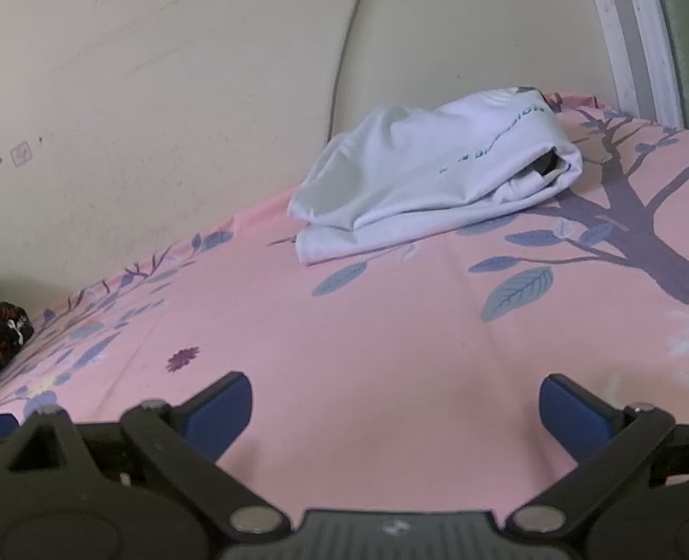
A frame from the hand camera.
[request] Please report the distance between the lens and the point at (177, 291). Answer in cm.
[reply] 45.5 cm
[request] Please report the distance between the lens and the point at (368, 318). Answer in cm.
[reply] 26.0 cm
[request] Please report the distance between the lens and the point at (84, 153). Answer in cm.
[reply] 53.7 cm
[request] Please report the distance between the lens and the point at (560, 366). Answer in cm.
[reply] 16.9 cm
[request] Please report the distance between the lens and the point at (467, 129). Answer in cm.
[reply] 38.0 cm
